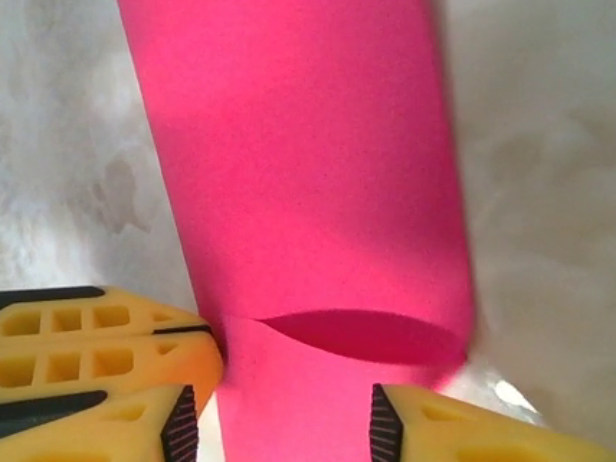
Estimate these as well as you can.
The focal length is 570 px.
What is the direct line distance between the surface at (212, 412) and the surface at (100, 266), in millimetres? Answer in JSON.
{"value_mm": 84}
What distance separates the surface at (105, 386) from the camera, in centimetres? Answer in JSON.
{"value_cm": 13.6}
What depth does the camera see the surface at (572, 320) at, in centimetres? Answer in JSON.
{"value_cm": 8.6}
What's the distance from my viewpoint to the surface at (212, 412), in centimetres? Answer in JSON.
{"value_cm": 18.5}
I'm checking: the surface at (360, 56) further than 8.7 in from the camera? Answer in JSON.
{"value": false}
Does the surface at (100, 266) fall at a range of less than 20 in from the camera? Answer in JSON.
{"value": true}
